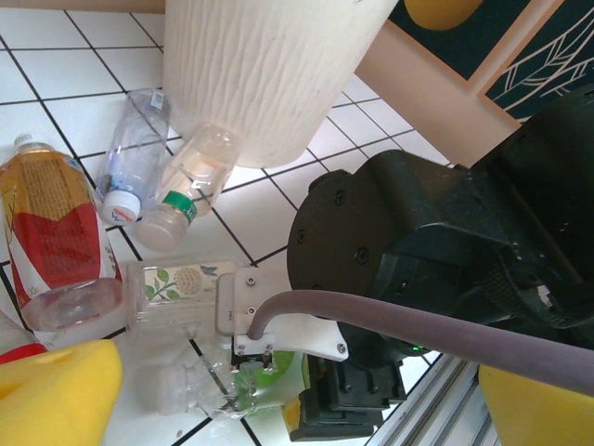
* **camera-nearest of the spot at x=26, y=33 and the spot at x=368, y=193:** the spot at x=368, y=193
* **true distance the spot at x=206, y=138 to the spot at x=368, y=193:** 33.9 cm
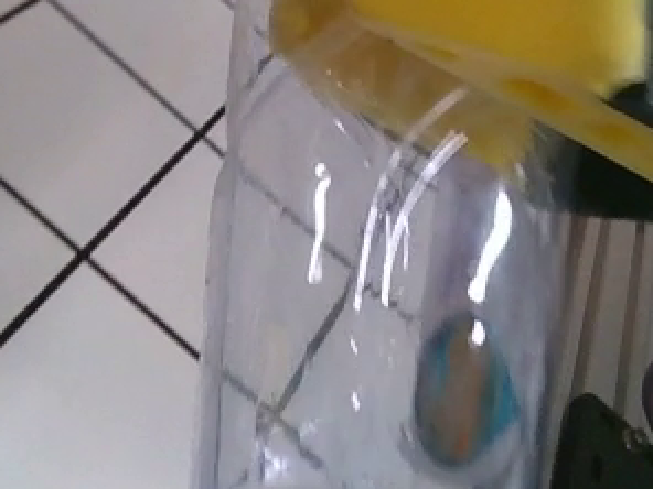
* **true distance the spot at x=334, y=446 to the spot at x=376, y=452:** 0.6 cm
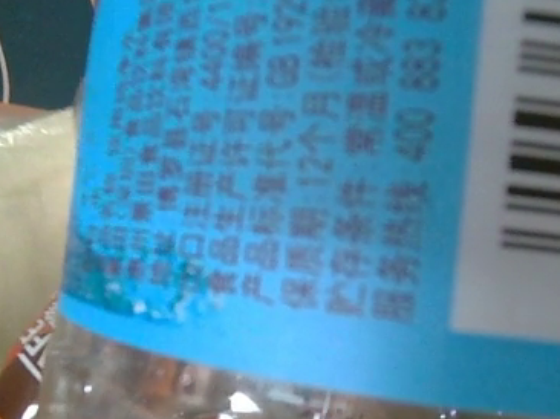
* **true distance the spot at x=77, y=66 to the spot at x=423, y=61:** 46.0 cm
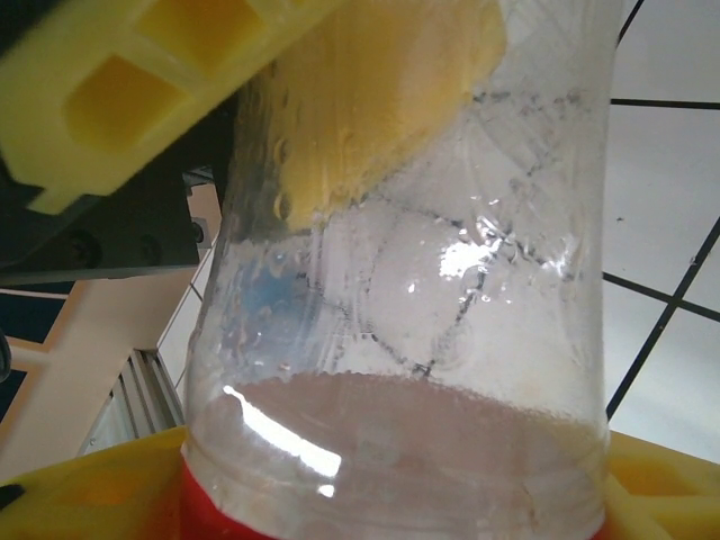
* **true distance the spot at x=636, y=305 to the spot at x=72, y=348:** 67.5 cm
